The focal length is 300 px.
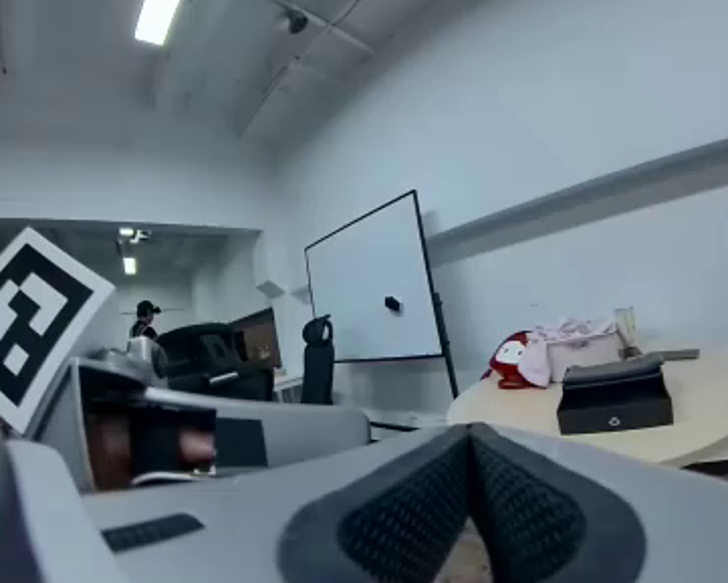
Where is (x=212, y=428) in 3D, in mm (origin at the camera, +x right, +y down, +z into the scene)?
(-59, 51, 114)

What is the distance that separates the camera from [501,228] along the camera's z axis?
144.5cm

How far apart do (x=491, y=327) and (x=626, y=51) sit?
4.993ft

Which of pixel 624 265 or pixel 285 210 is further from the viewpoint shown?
pixel 285 210

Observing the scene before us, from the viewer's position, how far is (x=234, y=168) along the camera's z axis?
3113 millimetres

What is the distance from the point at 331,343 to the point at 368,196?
1038mm

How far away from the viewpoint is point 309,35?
200.5cm

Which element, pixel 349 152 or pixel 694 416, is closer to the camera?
pixel 694 416

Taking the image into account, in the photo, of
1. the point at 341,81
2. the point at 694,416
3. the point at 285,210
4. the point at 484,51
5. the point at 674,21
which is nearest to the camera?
the point at 694,416

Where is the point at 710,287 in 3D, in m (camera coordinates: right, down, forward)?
(1.304, 0.002, 0.674)

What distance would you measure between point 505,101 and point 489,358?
1376mm

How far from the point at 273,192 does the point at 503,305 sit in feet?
9.003

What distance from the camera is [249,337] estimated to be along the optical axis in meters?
4.405

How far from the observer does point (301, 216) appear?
2.863 meters

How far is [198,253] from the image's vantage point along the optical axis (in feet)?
18.791

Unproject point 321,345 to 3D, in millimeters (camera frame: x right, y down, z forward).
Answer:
(-241, 303, 1768)

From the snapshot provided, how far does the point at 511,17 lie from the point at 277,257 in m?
2.798

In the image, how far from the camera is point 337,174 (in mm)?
2382

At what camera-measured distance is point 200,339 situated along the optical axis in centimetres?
84.3

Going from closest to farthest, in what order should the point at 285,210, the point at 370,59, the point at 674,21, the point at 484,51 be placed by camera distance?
the point at 674,21 < the point at 484,51 < the point at 370,59 < the point at 285,210

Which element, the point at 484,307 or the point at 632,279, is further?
the point at 484,307

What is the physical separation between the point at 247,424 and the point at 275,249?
3223 millimetres

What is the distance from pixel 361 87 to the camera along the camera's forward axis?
7.014 feet
